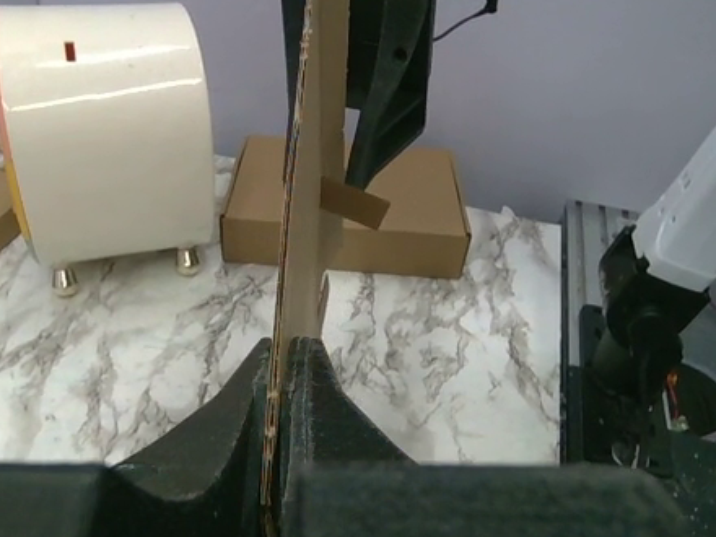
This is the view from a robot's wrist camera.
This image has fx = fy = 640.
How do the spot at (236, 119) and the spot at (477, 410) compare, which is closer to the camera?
the spot at (477, 410)
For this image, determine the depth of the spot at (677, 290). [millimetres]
505 mm
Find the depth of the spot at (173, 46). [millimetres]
536 mm
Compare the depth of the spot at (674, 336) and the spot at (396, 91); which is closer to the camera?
the spot at (396, 91)
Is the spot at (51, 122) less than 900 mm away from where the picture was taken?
yep
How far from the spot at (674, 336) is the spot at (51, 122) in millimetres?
528 mm
